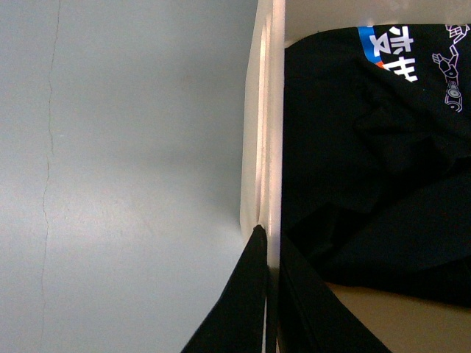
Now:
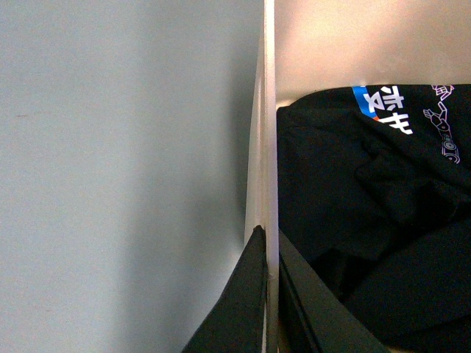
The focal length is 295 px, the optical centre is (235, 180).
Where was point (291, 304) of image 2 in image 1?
on the gripper
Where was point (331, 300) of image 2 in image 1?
on the gripper
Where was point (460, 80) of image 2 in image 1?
out of view
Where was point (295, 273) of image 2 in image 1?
on the gripper
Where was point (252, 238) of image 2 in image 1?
on the gripper
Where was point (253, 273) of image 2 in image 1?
on the gripper
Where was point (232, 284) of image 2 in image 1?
on the gripper
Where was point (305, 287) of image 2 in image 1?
on the gripper
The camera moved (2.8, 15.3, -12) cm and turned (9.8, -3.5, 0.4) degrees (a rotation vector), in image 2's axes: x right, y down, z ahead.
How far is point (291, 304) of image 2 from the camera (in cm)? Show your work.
Same point in image 1: it moves with the camera, so can't triangulate
Depth by eye ≈ 7.1 cm
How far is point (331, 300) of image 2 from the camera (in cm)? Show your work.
Same point in image 1: it moves with the camera, so can't triangulate
Depth by eye ≈ 6.8 cm
